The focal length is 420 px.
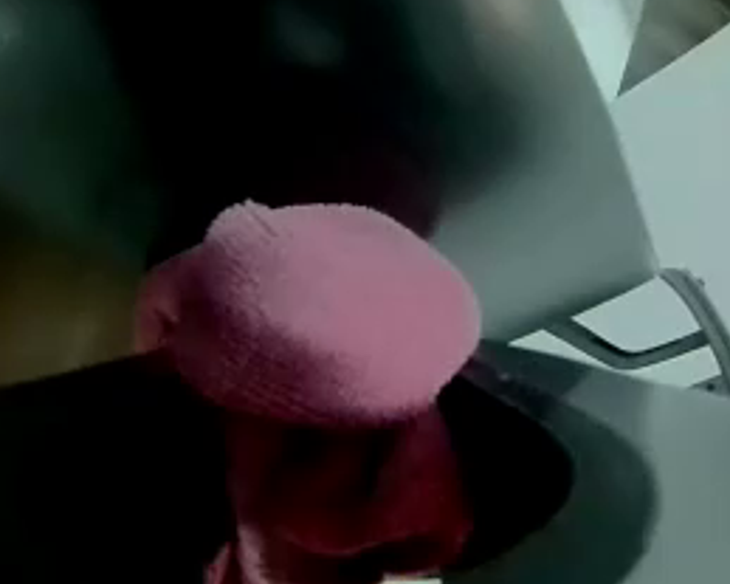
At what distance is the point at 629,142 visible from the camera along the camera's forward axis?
0.94 metres

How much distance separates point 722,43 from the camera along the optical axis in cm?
73.8

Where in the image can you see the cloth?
(314, 331)

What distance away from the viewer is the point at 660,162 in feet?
3.27

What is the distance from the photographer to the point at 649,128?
902 mm

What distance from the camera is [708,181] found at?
109.0cm
